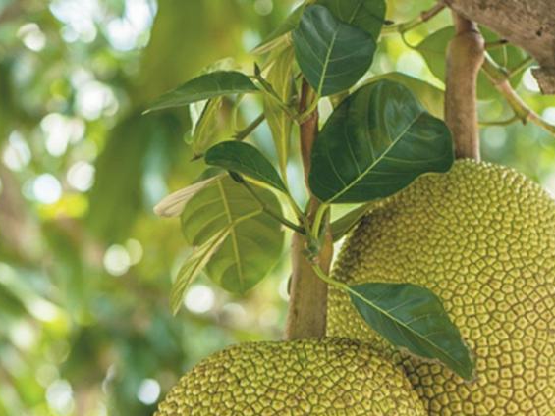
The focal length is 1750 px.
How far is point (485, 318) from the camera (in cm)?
146.3
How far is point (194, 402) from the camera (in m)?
1.44
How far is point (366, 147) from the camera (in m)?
1.43
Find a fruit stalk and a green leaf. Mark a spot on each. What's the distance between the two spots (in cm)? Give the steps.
Fruit stalk: at (301, 251), depth ≈ 150.1 cm
Green leaf: at (377, 145), depth ≈ 143.1 cm
Gap across the image ≈ 10.2 cm
Depth gap = 150.1 - 143.1 = 7.0 cm
Total distance = sqrt(gap across the image^2 + depth gap^2) = sqrt(10.2^2 + 7.0^2) = 12.4 cm
